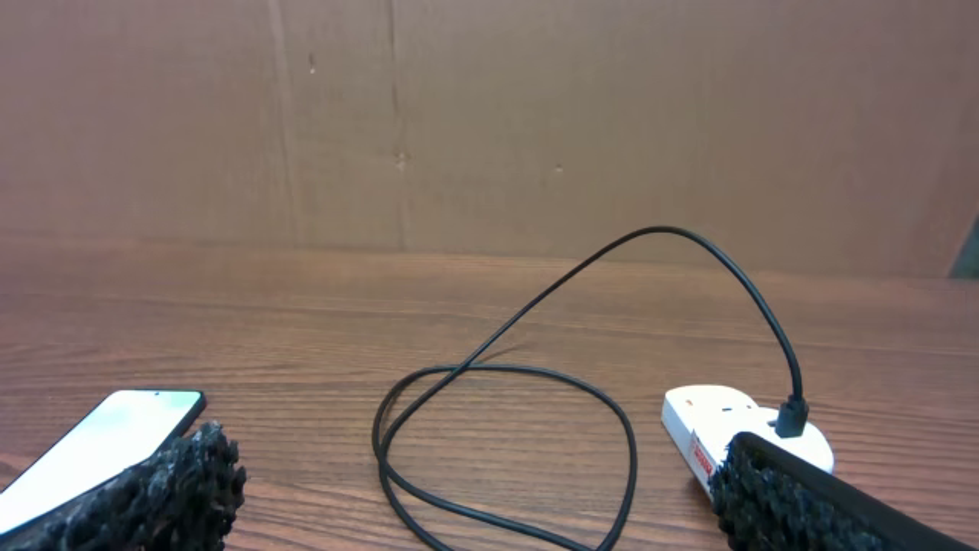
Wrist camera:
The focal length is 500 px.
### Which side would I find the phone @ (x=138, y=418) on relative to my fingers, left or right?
Left, as far as I can tell.

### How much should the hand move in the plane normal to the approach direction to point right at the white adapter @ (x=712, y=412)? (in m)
To center the white adapter @ (x=712, y=412) on the tool axis, the gripper moves 0.148 m to the right and 0.147 m down.

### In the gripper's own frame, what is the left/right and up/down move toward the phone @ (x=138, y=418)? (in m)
The sideways and vertical offset from the gripper's axis to the phone @ (x=138, y=418) is 0.250 m to the left and 0.170 m down.

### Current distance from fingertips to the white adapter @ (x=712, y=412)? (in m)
The fingertips are 0.281 m from the white adapter @ (x=712, y=412).

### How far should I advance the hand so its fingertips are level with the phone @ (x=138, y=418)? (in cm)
It's 20.4 cm.

